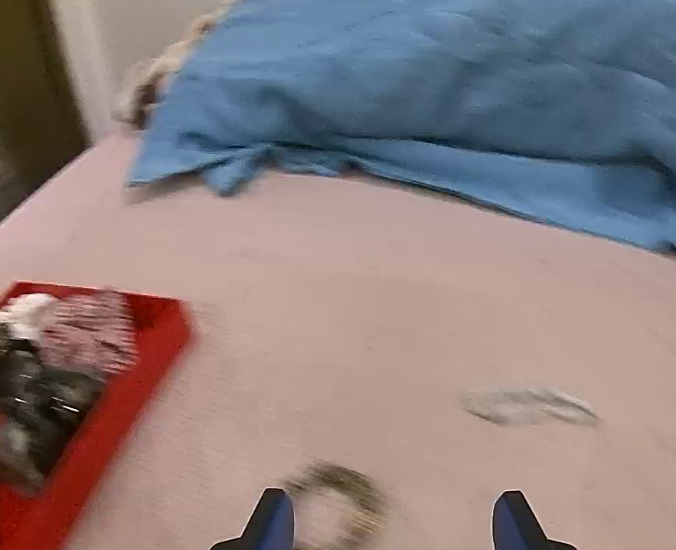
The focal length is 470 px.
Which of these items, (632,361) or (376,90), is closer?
(632,361)

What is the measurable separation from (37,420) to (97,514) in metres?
0.069

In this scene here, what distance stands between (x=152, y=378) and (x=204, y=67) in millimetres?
505

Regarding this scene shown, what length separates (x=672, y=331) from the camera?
30.0 cm

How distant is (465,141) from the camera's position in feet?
1.635

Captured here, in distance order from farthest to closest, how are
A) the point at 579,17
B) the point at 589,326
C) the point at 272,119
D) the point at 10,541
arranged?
the point at 272,119, the point at 579,17, the point at 589,326, the point at 10,541

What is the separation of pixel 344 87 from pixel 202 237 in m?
0.231

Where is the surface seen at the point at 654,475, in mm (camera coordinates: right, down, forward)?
(187, 110, 211)

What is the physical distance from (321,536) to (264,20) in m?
0.706

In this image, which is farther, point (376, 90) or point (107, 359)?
point (376, 90)

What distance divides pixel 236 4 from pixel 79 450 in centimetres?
74.4

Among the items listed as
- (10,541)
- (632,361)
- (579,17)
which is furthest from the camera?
(579,17)

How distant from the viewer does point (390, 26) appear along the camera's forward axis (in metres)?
0.516

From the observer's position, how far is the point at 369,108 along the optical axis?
517 millimetres

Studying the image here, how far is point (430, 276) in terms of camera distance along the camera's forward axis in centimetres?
38.0

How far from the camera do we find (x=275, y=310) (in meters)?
0.365

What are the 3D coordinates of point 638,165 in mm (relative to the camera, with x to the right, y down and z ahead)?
(312, -135, 423)

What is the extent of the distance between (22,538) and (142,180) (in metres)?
0.465

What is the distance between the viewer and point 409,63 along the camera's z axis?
0.479 meters

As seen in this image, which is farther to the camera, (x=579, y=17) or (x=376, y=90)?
(x=376, y=90)

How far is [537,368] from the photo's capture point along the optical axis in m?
0.289

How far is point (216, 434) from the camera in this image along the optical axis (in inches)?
10.90

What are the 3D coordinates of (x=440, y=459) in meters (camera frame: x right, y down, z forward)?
(0.058, 0.103, 0.246)
